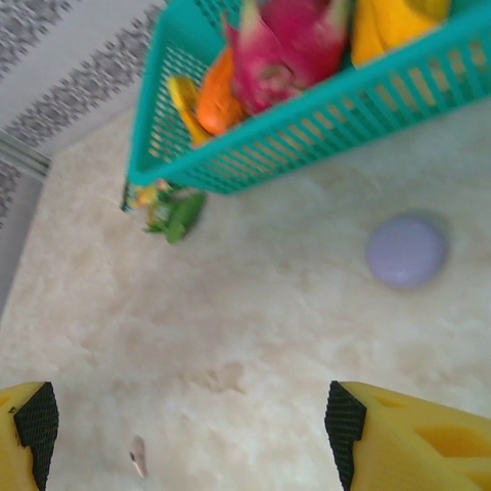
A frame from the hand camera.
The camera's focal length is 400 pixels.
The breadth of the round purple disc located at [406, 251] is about 48 millimeters.
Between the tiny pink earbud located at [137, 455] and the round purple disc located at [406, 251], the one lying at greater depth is the tiny pink earbud.
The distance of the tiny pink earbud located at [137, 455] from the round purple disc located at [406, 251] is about 290 millimeters.
